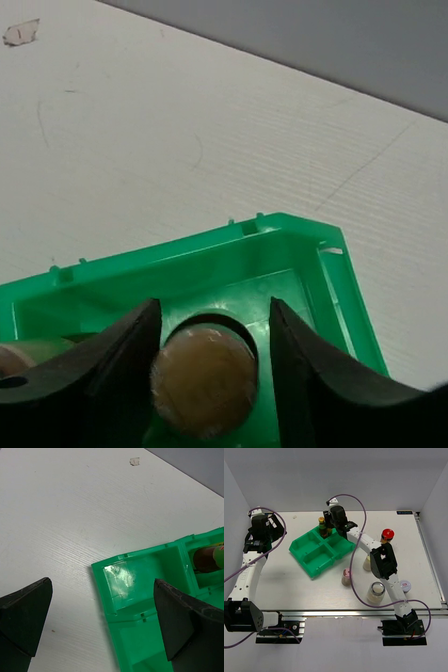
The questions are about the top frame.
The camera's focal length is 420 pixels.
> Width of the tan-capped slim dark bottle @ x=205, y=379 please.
Around 1.1 inches
